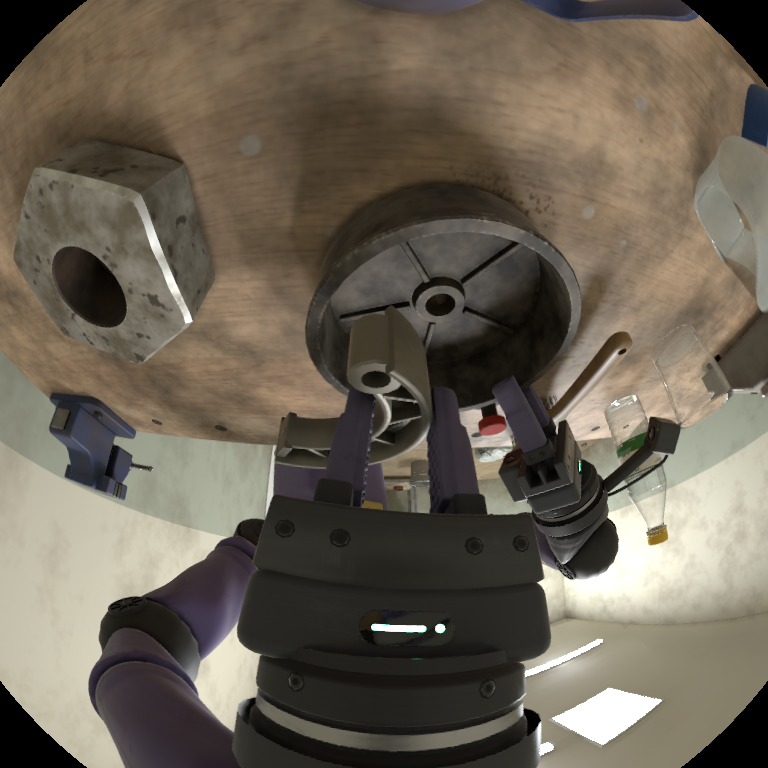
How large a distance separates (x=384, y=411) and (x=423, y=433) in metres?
0.020

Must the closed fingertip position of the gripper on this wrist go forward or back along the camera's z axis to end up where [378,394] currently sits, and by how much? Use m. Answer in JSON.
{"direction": "back", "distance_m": 0.024}

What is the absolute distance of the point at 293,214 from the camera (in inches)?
5.34

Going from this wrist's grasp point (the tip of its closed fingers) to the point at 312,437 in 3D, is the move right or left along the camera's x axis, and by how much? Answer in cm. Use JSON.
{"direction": "left", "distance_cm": 4.7}

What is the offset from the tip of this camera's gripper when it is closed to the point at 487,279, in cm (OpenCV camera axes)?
(5.8, -7.2, 4.1)

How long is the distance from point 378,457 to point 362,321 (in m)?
0.079

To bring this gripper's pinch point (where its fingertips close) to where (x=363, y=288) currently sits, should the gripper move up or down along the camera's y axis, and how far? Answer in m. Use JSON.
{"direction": "up", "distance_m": 0.066}

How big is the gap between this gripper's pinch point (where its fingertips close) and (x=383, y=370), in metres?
0.042

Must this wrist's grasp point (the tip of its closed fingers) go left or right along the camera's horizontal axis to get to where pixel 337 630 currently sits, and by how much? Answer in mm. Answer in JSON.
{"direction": "left", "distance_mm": 17}

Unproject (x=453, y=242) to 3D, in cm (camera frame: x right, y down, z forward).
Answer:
(3.9, -8.0, 14.9)

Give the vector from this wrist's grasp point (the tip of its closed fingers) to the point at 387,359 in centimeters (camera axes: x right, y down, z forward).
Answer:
(-0.7, -1.3, -4.2)

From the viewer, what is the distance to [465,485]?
85 mm

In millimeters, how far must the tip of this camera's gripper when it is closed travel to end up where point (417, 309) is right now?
78

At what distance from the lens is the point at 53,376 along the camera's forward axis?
23.6 cm

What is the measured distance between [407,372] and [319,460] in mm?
97

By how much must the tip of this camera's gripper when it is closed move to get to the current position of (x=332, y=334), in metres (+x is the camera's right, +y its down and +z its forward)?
(-0.041, -0.038, 0.055)

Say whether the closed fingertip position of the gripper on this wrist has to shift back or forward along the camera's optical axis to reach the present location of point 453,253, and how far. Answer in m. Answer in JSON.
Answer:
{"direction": "forward", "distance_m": 0.025}

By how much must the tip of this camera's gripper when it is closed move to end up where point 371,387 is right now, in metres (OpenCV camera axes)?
(-0.012, -0.004, -0.032)

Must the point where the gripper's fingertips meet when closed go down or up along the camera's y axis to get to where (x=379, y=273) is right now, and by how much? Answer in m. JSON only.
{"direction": "up", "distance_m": 0.072}

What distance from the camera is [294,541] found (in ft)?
0.187
